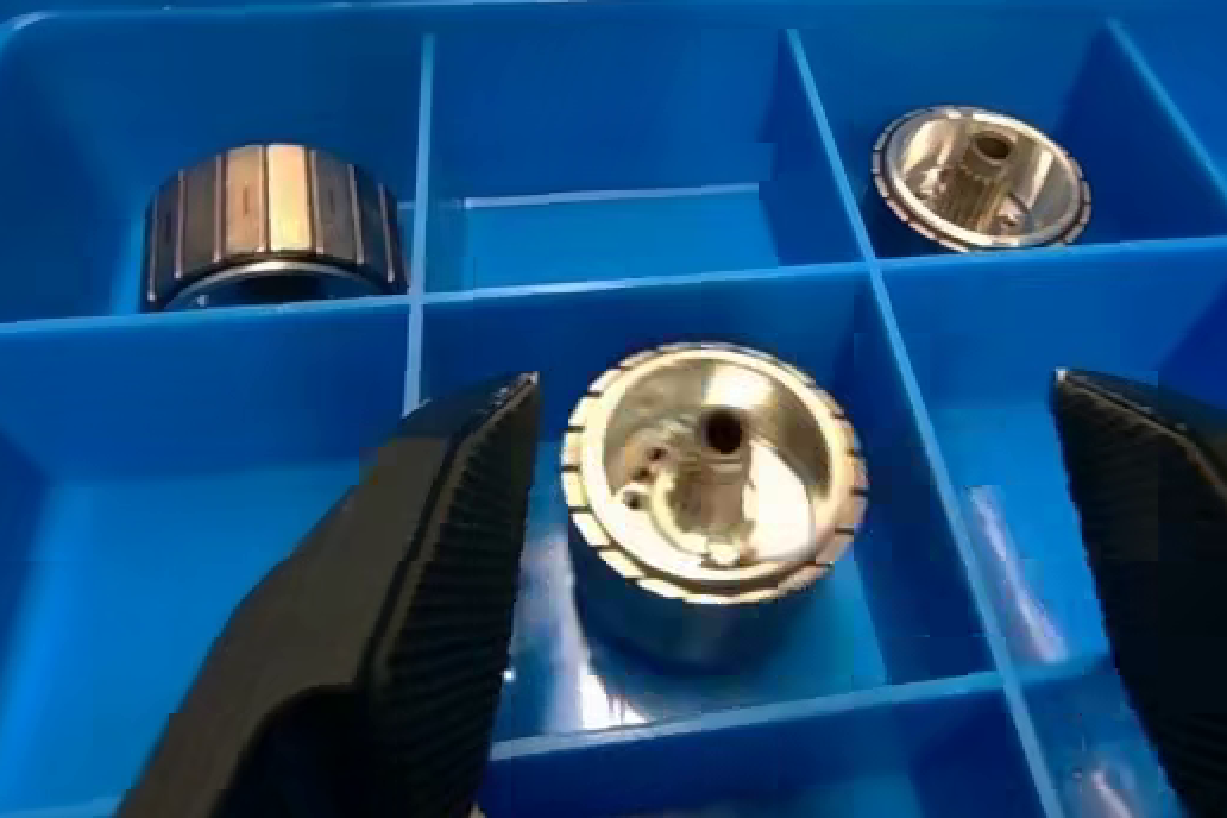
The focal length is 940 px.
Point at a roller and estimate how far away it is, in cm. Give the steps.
Pixel: (712, 486)
Endpoints: (714, 343), (714, 664)
Size in pixels = 664 − 343 = 321 px
Physical size ≈ 4.1 cm
Depth = focal length × physical size ÷ size in pixels = 940 × 4.1 ÷ 321 = 12.0 cm
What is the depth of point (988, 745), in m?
0.10
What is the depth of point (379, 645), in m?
0.06
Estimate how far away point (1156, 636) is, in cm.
8.1
